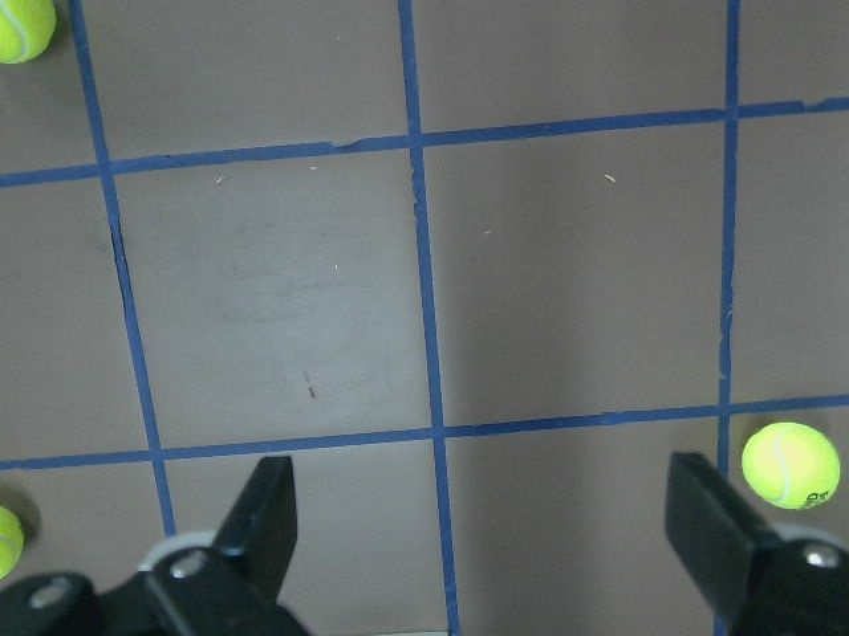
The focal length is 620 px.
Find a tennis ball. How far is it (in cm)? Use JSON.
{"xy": [791, 463], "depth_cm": 46.7}
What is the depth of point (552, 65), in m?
0.461
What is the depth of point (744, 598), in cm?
10.0
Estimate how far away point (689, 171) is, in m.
0.477
